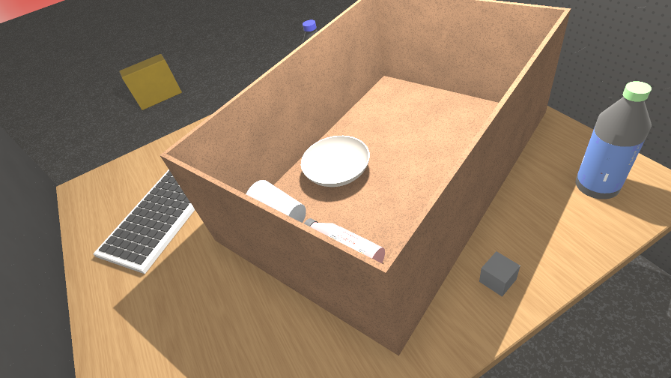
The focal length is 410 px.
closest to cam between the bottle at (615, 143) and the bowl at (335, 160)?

The bottle

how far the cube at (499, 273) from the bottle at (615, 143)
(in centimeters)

Around 26.2 centimetres

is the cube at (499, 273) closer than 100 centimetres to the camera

Yes

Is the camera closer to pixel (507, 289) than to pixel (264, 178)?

Yes

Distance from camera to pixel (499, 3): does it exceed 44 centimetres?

Yes

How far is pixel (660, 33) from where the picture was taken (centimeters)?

Around 90.8 centimetres

